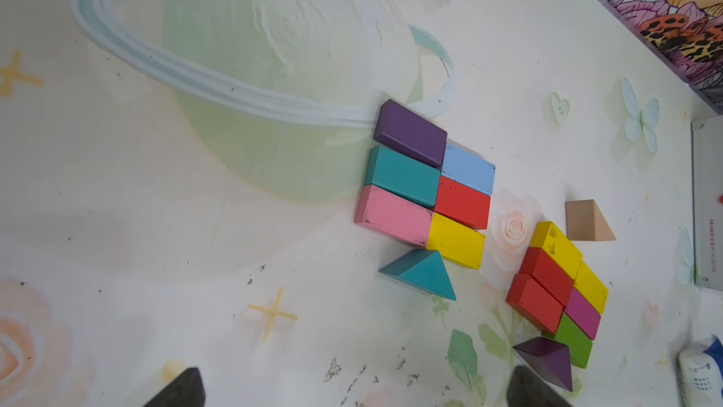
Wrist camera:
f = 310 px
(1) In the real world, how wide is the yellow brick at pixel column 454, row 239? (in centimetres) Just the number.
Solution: 3.0
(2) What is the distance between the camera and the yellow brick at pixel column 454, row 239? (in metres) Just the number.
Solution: 0.262
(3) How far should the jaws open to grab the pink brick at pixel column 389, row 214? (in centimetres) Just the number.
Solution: 2.9
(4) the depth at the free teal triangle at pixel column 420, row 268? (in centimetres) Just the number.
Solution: 22.8
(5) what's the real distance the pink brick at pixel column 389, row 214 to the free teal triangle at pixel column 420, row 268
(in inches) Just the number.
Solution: 1.7
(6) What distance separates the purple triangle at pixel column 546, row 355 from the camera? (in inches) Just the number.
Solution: 11.1
